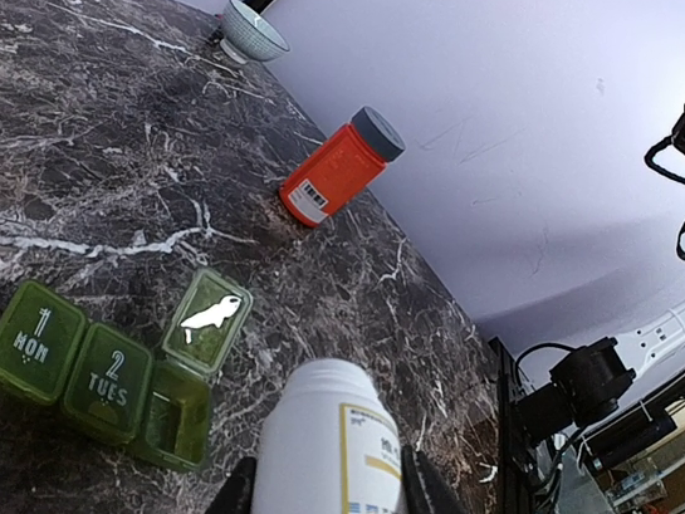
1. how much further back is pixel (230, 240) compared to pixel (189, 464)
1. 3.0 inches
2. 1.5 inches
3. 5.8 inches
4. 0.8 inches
3.
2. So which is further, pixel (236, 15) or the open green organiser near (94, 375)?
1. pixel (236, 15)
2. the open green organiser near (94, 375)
1.
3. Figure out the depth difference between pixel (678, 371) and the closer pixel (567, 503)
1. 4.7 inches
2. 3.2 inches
1.
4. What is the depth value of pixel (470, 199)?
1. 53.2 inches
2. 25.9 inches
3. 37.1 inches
2.
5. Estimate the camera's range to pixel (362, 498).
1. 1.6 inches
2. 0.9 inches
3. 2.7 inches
3.
